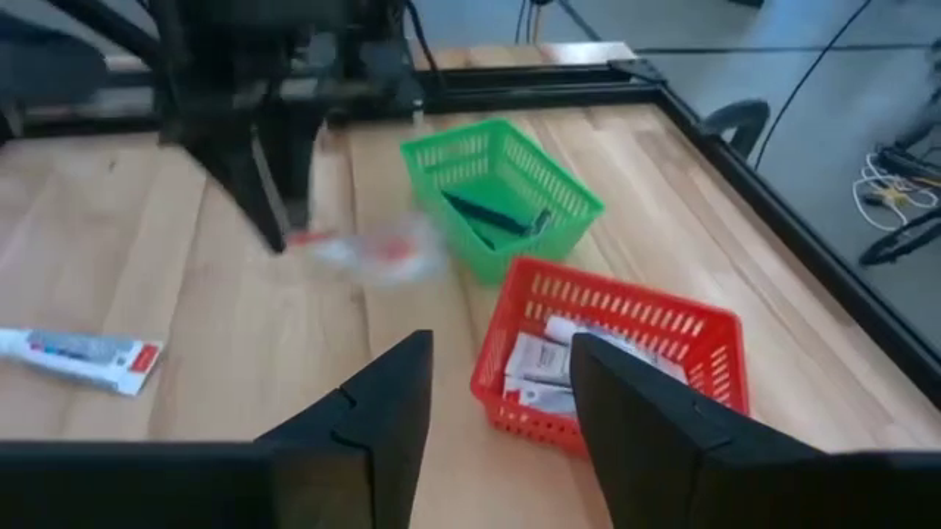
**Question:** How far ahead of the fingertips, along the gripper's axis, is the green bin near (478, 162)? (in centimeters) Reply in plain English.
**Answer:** The approach-axis offset between the TCP and the green bin near (478, 162) is 37.6 cm.

